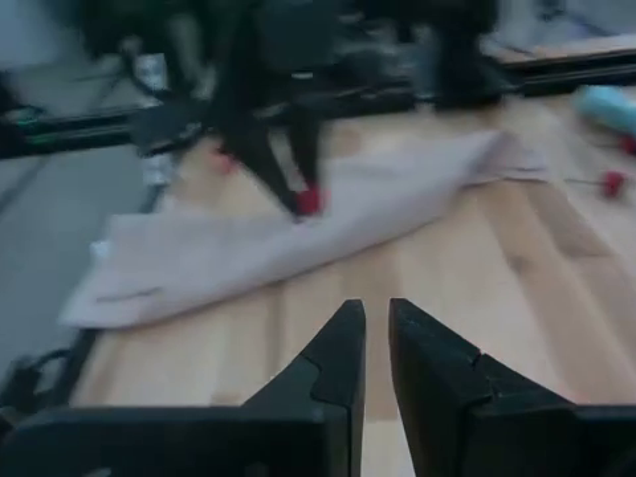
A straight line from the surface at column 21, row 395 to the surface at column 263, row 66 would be nine inches long.
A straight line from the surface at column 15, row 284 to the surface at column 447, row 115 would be seventy inches long.
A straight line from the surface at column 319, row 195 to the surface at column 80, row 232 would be seventy-three inches long.
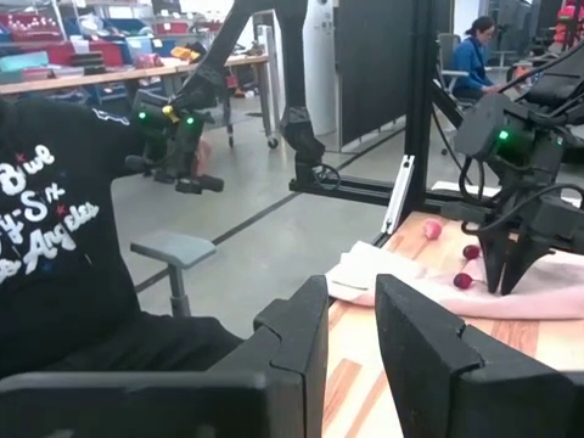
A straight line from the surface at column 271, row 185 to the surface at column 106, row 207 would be one hundred four inches long.
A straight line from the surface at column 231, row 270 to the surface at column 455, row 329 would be eighty-four inches long.
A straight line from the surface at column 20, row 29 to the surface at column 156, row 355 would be one hundred thirty-one inches long.
